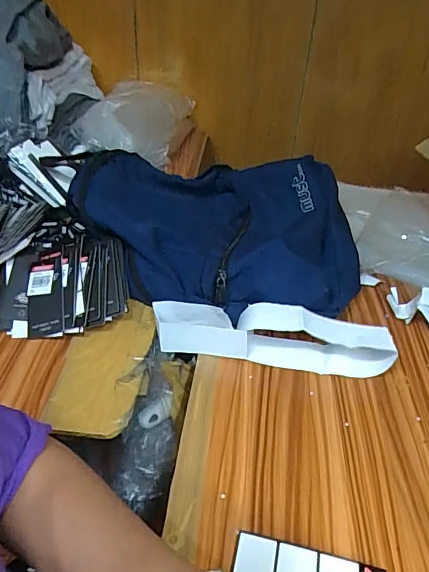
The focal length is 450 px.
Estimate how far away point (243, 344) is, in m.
0.525
